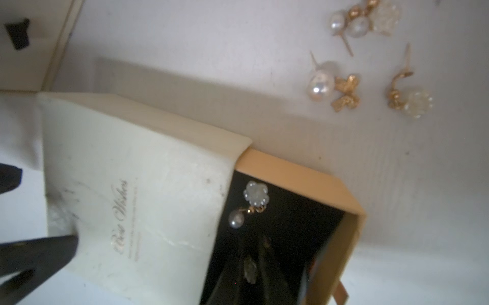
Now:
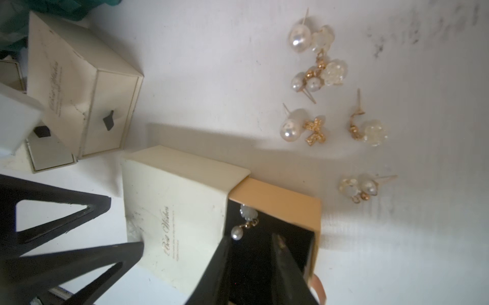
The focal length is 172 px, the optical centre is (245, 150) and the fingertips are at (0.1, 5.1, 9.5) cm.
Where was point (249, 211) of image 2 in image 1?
[258, 193]
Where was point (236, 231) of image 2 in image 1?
[236, 217]
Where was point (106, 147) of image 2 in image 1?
[13, 85]
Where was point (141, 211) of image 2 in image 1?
[77, 187]
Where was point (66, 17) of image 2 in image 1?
out of view
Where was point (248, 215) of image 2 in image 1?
[255, 199]
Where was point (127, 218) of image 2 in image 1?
[48, 199]
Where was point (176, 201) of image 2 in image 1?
[143, 171]
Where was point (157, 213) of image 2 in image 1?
[106, 191]
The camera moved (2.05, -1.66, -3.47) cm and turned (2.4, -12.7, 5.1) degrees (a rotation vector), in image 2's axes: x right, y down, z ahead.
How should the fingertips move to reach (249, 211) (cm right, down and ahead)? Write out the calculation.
Same point in image 1: (258, 193)
Lens distortion: small
Without the rotation = (258, 193) rotated by (-2.4, 12.7, -5.1) degrees = (302, 200)
Shift in x = 302 − 249 = 53 px
Pixels from centre = 302 − 245 = 57 px
Depth = (focal length × move right − pixels from centre × move ahead) / shift = (172 × 2.05 − 57 × (-3.47)) / 53 = (352.6 − (-197.79)) / 53 = 550.39 / 53 = 10.4 cm
Right of the camera ≈ 0.3 cm
Down from the camera ≈ 3.4 cm
From the fingertips = (right, down, depth) − fingertips = (0.3, 3.4, 10.4) − (0.1, 5.1, 9.5) = (0.2, -1.7, 0.9) cm
If I closed now, would that point be between the fingertips? no
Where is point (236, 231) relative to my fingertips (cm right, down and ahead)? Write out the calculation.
Same point in image 1: (236, 217)
Lens distortion: small
Without the rotation = (236, 217) rotated by (-2.4, 12.7, -5.1) degrees = (281, 226)
Shift in x = 281 − 236 = 45 px
Pixels from centre = 281 − 245 = 36 px
Depth = (focal length × move right − pixels from centre × move ahead) / shift = (172 × 2.05 − 36 × (-3.47)) / 45 = (352.6 − (-124.92)) / 45 = 477.52 / 45 = 10.6 cm
Right of the camera ≈ -0.5 cm
Down from the camera ≈ 4.7 cm
From the fingertips = (right, down, depth) − fingertips = (-0.5, 4.7, 10.6) − (0.1, 5.1, 9.5) = (-0.6, -0.4, 1.1) cm
If I closed now, would that point be between the fingertips? maybe
